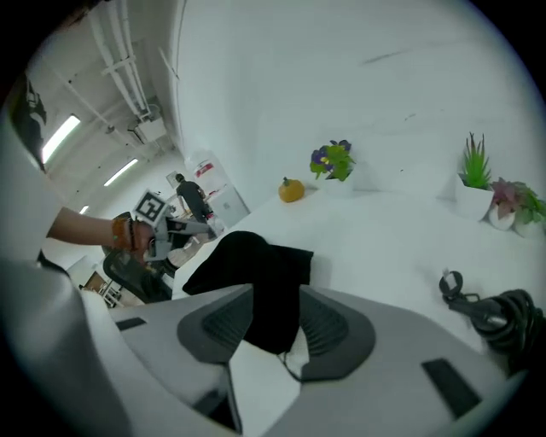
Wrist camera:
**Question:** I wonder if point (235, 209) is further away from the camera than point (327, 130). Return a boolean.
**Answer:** true

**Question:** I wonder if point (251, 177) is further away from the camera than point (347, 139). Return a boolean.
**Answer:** true

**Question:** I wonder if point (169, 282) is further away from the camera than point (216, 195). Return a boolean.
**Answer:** false

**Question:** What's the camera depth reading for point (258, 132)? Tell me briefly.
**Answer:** I'd say 50.9 centimeters.

